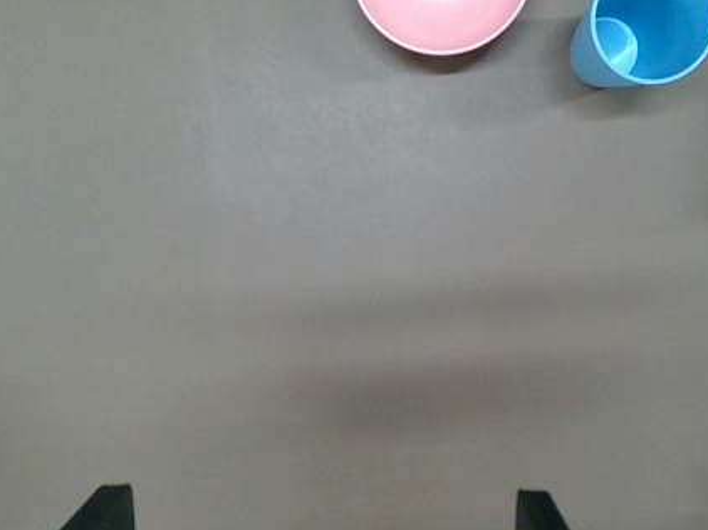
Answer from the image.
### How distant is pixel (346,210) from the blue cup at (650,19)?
About 27.7 cm.

